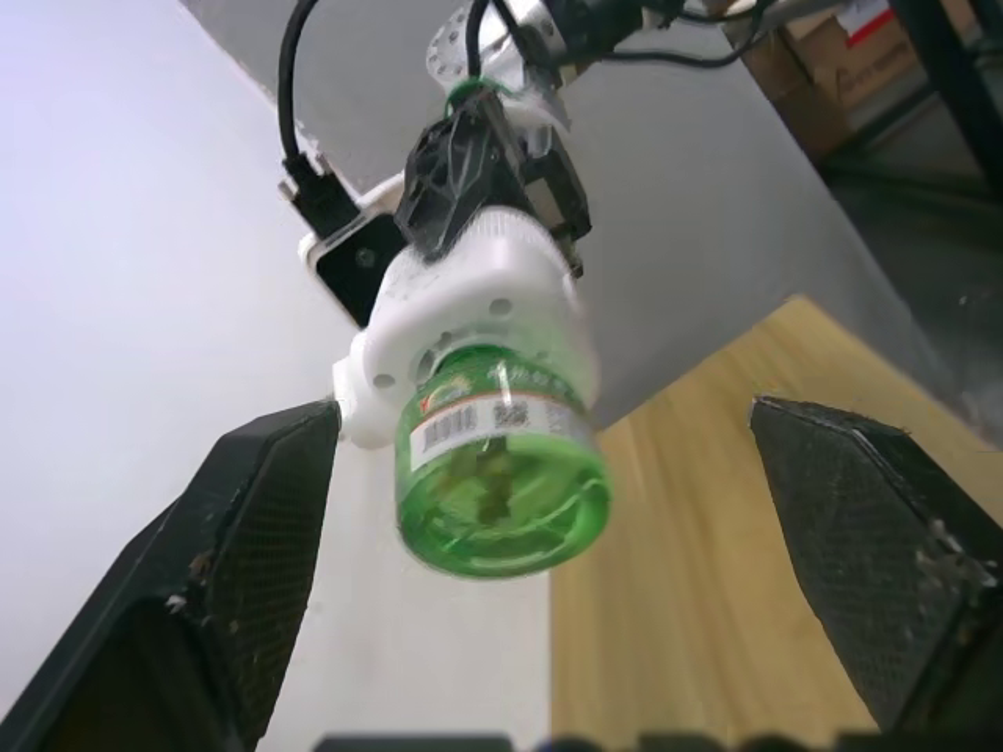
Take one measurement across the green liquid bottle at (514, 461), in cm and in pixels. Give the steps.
Real size ≈ 3.7 cm
Opposite edges: (397, 464), (602, 459)
Size in pixels = √((602 - 397)² + (464 - 459)²) = 205 px
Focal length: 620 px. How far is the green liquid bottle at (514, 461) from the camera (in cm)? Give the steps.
Depth = focal length × real size / size in pixels = 620 × 3.7 / 205 = 11.2 cm
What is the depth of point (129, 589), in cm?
6.0
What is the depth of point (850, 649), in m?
0.08
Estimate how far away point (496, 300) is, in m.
0.13
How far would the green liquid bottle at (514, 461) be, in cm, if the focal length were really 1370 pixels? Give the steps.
Depth = focal length × real size / size in pixels = 1370 × 3.7 / 205 = 24.7 cm
